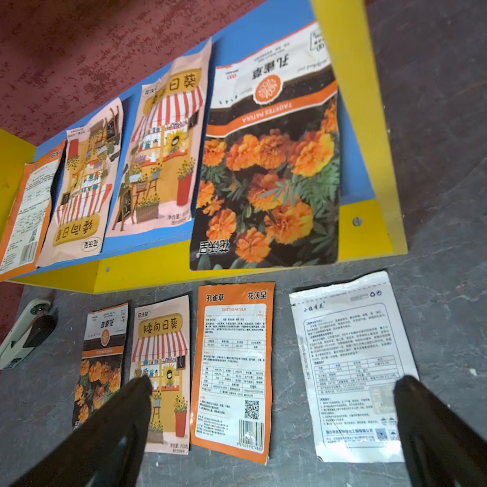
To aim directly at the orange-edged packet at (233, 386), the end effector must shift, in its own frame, down.
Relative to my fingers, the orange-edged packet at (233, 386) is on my left.
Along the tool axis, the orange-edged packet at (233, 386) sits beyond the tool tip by 0.144 m.
